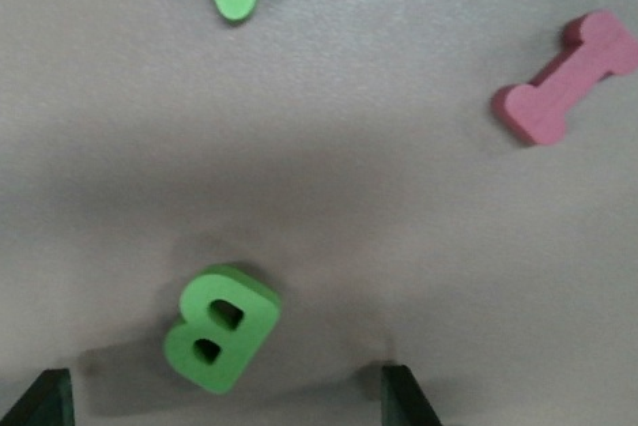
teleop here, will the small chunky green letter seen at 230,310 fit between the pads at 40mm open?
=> yes
